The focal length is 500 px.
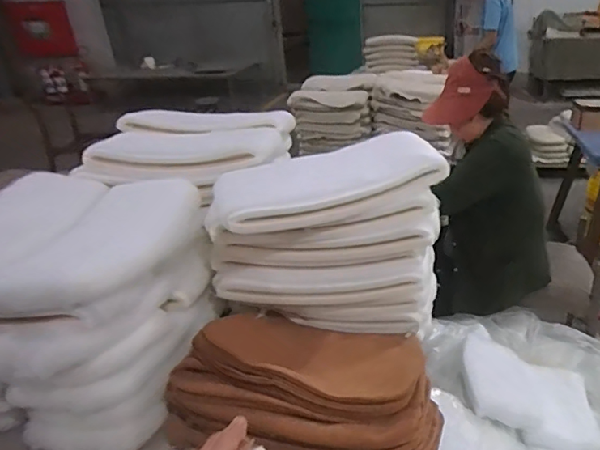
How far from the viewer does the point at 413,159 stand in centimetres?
102.2

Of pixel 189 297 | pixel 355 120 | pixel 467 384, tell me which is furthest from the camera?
pixel 355 120

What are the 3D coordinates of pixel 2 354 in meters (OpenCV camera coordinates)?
(-0.467, 0.210, 0.863)

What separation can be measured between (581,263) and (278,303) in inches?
56.22

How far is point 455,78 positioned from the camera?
5.513 feet

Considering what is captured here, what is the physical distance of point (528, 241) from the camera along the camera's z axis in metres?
1.63

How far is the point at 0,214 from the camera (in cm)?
110.4

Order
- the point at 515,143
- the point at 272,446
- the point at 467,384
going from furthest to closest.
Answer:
the point at 515,143 > the point at 467,384 > the point at 272,446

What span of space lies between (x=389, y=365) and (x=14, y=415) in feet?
2.37

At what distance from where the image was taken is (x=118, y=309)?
2.936ft

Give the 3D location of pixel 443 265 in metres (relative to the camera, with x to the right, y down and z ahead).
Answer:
(0.547, 0.155, 1.847)

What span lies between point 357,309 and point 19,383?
2.088 feet

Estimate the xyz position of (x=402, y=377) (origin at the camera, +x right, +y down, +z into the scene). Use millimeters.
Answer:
(191, 280, 891)

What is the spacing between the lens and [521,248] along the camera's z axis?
5.407 ft

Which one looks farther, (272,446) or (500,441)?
(500,441)

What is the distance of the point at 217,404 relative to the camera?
0.88m

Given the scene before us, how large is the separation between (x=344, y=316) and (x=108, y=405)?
1.631ft

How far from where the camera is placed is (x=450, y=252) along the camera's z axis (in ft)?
5.96

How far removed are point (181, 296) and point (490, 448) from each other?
0.83 m

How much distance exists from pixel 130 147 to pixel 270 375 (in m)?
0.73

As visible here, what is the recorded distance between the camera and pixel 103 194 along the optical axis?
1.18m

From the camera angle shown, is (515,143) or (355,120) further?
(355,120)

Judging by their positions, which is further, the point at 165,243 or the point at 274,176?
the point at 274,176
